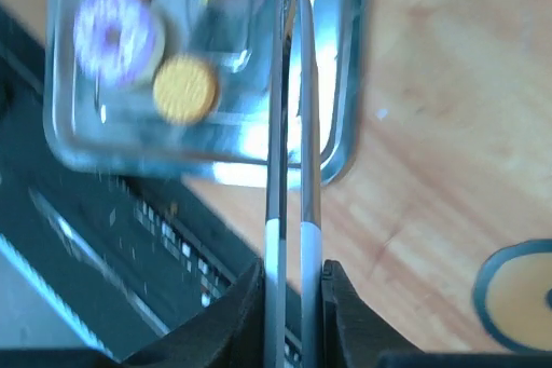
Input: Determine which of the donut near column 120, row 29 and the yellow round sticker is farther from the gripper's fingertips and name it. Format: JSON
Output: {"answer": "donut"}
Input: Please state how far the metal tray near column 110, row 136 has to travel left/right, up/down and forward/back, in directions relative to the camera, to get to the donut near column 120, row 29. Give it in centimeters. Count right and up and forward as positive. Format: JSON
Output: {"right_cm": 2.5, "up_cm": 7.2, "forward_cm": -4.1}
